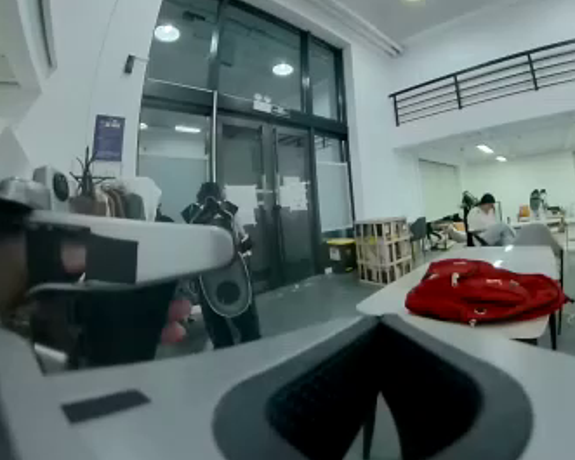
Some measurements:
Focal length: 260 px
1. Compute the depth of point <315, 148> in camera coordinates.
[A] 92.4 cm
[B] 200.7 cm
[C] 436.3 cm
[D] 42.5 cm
[C]
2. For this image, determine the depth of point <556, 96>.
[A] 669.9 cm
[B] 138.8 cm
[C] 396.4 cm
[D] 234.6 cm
[D]
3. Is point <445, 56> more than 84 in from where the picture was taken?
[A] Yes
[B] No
[A]
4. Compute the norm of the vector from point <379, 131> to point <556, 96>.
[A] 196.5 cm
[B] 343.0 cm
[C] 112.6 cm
[B]
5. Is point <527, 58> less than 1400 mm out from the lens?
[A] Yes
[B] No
[B]
